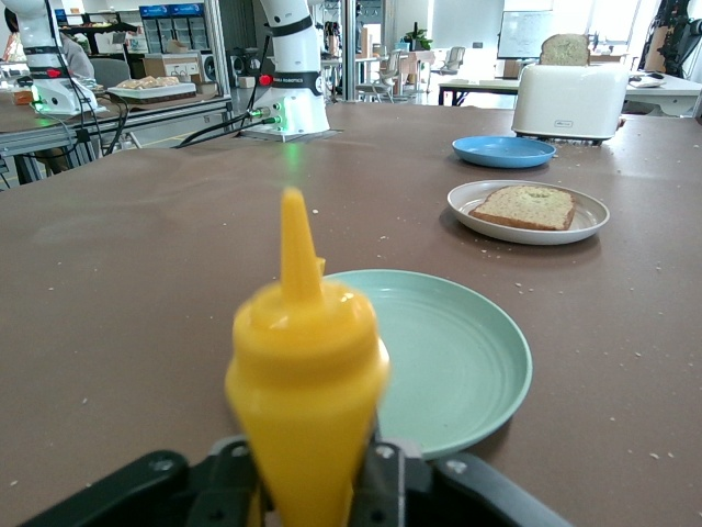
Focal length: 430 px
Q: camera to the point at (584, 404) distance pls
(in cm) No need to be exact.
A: 28
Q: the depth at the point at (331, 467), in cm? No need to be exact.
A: 11
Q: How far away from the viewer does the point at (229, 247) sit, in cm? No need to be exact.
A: 49
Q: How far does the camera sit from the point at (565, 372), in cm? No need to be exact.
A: 31
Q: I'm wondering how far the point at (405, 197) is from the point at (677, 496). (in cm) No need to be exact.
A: 49
